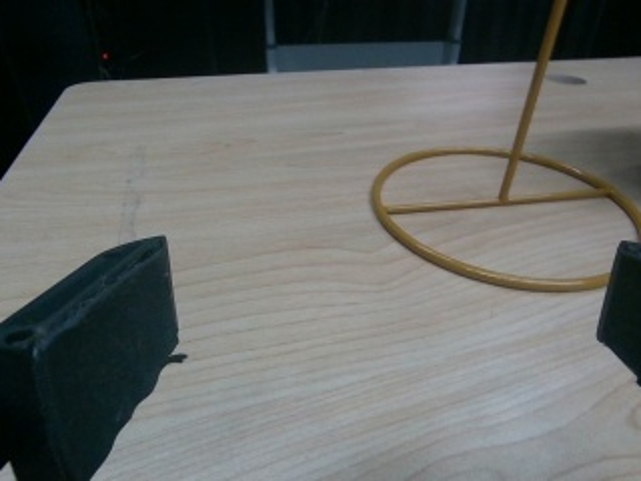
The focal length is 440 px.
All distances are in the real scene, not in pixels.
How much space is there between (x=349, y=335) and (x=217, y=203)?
5.01 inches

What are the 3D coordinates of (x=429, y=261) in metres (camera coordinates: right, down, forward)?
(0.054, 0.010, 0.212)

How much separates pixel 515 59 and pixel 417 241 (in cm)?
253.0

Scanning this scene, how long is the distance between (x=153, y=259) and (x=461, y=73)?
1.738 ft

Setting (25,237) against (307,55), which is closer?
(25,237)

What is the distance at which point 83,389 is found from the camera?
63 mm

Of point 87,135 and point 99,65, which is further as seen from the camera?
point 99,65

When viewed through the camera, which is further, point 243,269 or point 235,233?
point 235,233

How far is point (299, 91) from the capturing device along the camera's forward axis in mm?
449

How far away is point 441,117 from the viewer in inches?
15.31

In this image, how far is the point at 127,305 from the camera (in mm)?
75

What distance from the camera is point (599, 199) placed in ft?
0.864

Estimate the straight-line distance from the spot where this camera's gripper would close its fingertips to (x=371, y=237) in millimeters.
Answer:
119

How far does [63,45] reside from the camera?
47.50 inches

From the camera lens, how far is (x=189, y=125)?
1.200 ft

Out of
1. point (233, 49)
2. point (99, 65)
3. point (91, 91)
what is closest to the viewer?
point (91, 91)

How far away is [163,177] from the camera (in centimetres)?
28.6

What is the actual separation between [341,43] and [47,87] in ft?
3.399

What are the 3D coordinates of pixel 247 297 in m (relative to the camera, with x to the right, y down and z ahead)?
(-0.032, 0.025, 0.192)

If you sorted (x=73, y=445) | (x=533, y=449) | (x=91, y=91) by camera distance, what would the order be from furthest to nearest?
(x=91, y=91) > (x=533, y=449) > (x=73, y=445)

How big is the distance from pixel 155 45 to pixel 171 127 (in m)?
1.604

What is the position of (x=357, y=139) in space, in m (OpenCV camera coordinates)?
(0.030, -0.080, 0.342)

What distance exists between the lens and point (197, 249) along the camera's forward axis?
8.73 inches

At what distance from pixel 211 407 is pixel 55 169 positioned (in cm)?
22.9

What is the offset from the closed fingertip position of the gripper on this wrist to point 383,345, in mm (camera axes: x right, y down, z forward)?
(8, 34, 56)

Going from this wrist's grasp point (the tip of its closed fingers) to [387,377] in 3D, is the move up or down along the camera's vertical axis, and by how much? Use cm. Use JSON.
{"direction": "down", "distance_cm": 4.3}

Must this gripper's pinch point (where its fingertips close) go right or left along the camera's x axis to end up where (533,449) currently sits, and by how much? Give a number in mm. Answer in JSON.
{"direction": "right", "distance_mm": 50}
